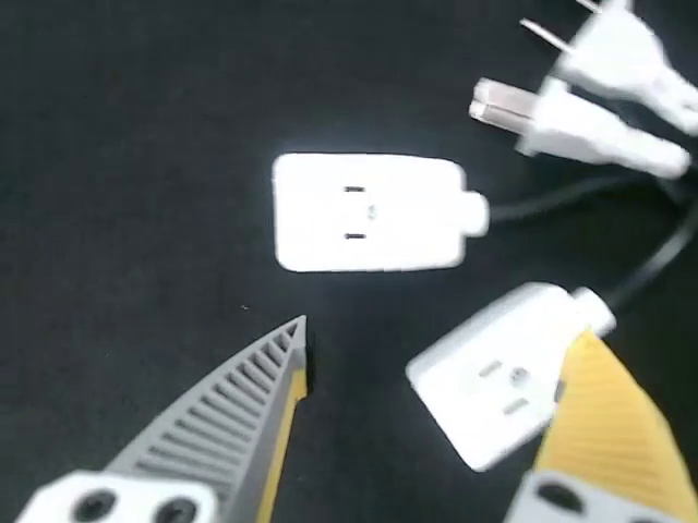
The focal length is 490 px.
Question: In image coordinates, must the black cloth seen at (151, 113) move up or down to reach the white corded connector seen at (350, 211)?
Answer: down

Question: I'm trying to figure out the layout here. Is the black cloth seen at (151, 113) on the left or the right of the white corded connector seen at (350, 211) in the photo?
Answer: left

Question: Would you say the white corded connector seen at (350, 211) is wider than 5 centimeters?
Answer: no

